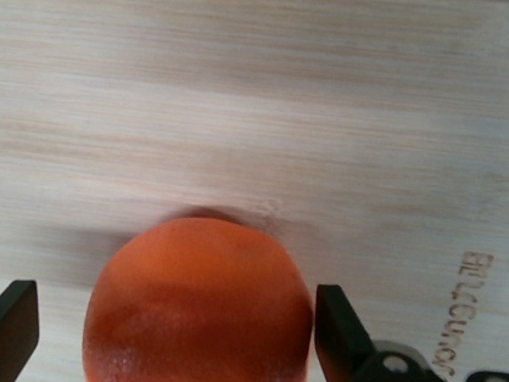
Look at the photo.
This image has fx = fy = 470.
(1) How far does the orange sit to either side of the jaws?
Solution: right: 8 mm
